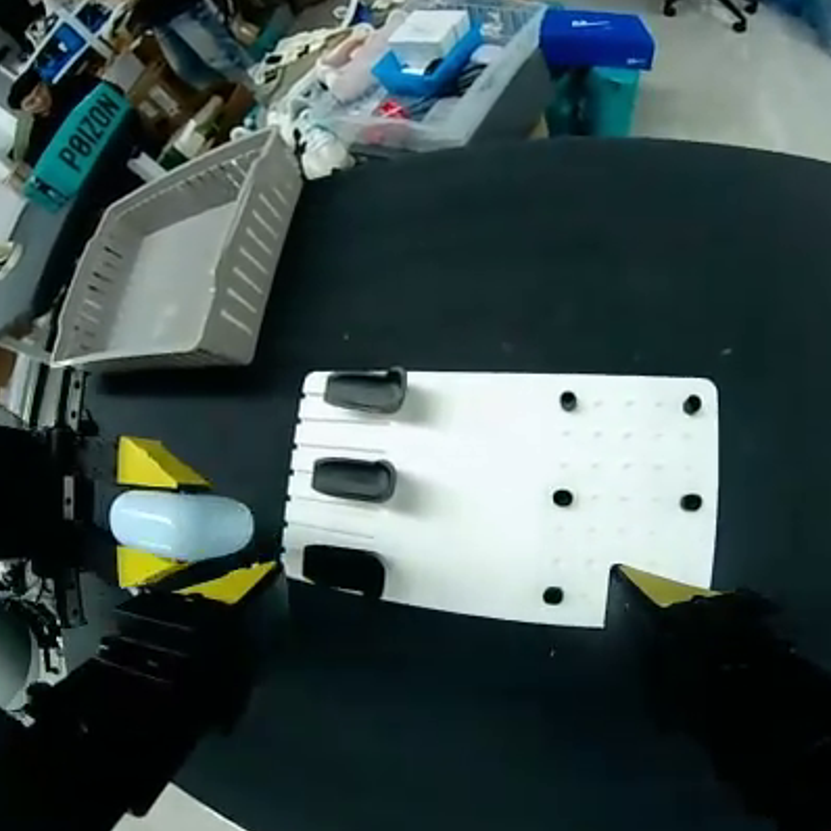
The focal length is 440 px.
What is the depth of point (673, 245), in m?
0.29
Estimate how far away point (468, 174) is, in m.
0.35
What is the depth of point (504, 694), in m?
0.25
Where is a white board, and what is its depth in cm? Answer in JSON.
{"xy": [472, 537], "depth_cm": 27.1}
